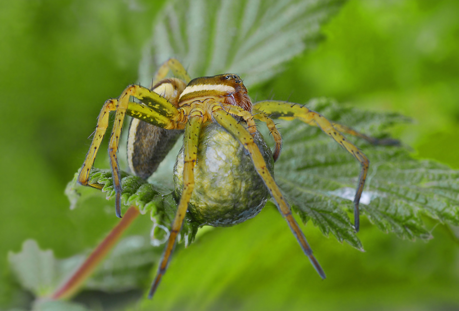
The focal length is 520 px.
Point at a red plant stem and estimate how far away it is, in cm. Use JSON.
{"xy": [96, 257], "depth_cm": 6.0}
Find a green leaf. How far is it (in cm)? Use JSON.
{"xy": [103, 278], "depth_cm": 6.7}
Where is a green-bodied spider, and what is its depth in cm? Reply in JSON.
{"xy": [195, 118], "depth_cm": 4.6}
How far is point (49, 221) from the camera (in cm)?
7.2
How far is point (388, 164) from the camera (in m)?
0.06
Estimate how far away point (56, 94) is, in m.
0.08
